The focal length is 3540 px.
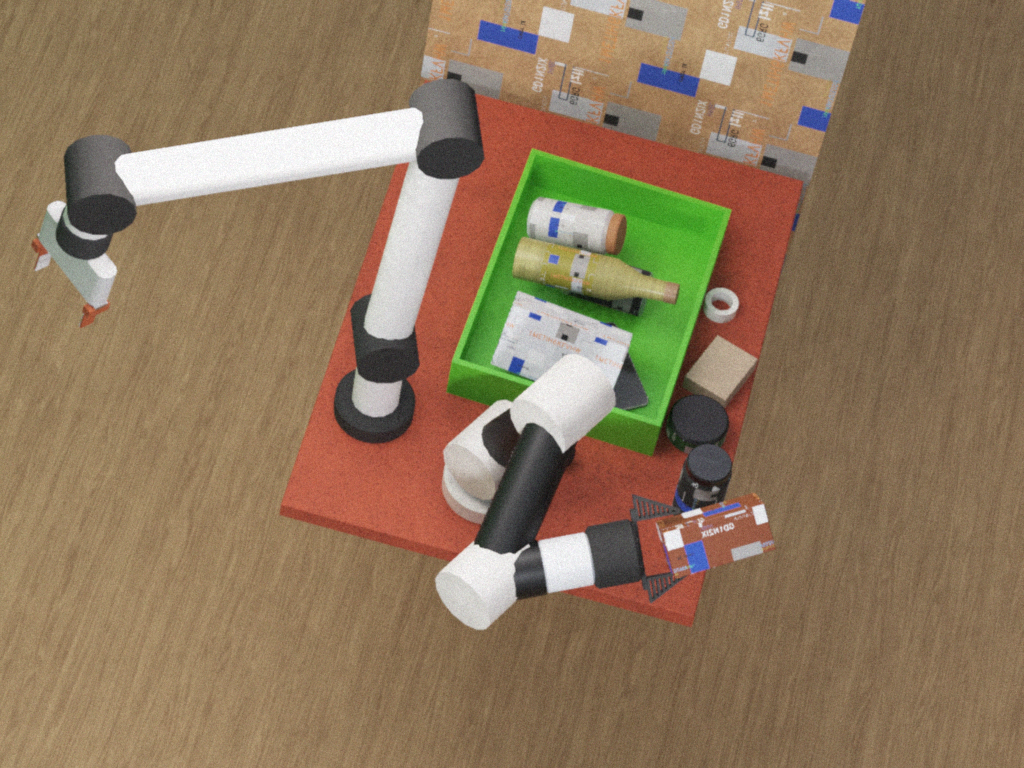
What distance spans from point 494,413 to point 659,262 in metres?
0.469

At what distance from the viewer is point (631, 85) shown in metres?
5.184

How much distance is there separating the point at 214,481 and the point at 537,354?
114.4cm

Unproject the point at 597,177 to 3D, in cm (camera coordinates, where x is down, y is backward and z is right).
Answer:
(-29.7, -509.7, 12.3)

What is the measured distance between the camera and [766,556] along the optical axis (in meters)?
5.923

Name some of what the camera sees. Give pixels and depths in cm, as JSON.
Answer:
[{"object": "bottle", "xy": [587, 273], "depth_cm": 493.4}]

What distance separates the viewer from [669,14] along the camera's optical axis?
5.043 m

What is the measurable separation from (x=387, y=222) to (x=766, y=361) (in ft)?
4.087

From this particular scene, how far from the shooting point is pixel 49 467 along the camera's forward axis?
5.853m

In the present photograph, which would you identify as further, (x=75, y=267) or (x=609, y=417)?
(x=609, y=417)

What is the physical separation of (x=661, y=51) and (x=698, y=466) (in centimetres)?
68.6

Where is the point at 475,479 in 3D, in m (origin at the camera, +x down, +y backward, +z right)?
(0.128, -4.748, -0.049)

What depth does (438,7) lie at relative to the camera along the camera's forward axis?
16.894 feet

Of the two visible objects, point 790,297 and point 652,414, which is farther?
point 790,297

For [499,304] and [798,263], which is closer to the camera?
[499,304]

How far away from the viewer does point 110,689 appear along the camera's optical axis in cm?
563.2

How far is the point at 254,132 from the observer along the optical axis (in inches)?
248.07

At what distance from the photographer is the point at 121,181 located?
437.1 centimetres
